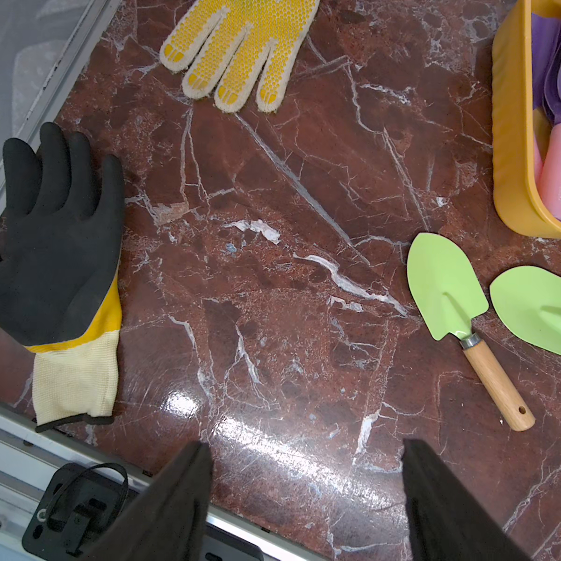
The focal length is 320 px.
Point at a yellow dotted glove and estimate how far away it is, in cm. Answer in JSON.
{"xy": [248, 32], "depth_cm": 31.2}
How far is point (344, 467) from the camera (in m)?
0.303
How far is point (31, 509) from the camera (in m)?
0.255
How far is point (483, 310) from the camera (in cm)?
31.9
